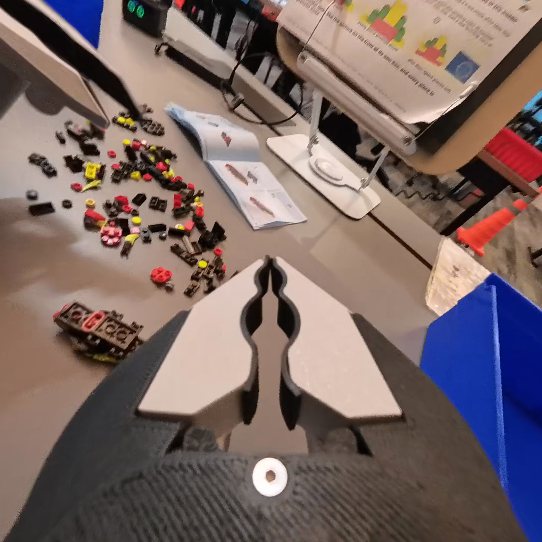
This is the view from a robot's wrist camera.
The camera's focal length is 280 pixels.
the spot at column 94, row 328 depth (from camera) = 180 mm
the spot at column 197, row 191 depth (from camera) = 352 mm
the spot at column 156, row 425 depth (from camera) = 60 mm
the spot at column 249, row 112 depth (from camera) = 581 mm
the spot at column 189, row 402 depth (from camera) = 65 mm
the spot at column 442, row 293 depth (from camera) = 457 mm
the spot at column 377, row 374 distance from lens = 72 mm
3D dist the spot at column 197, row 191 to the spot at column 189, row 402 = 323 mm
